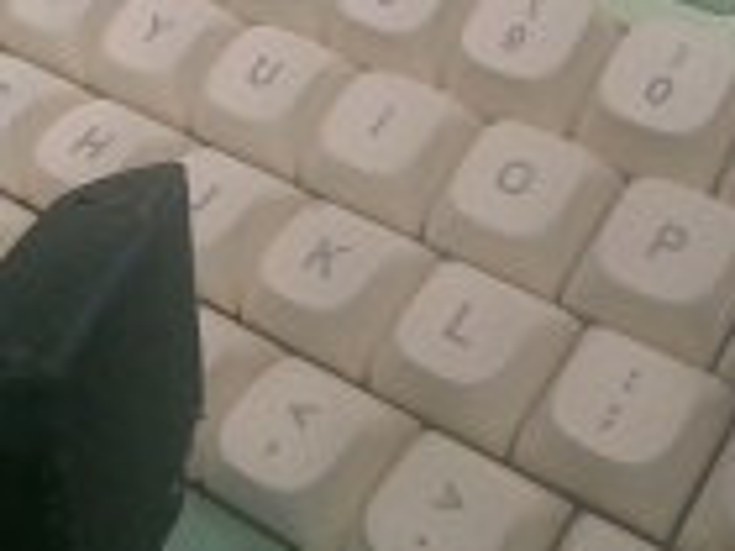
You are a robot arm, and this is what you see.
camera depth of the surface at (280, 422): 12.1cm
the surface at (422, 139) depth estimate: 13.5cm
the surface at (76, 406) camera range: 7.0cm
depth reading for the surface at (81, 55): 15.9cm
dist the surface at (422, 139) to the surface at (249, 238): 2.4cm
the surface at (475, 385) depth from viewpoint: 11.8cm
